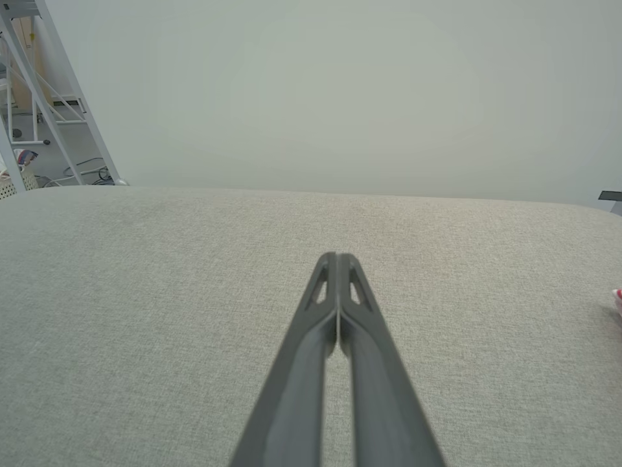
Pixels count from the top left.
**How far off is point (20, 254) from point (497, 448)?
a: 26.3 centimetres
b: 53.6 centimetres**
b

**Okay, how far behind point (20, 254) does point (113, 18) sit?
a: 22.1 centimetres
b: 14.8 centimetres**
a

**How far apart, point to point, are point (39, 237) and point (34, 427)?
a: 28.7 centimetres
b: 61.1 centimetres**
a

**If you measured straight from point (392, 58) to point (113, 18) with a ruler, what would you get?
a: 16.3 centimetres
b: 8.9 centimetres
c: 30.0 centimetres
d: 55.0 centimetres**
d

